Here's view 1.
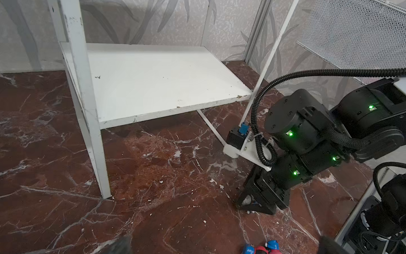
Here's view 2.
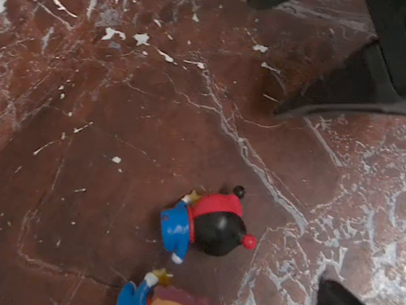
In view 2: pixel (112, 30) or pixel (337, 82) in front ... pixel (337, 82)
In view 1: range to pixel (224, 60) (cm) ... 94
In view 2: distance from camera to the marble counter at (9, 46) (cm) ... 26
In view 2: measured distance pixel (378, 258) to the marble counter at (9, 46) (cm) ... 27
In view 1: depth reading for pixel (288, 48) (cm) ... 82
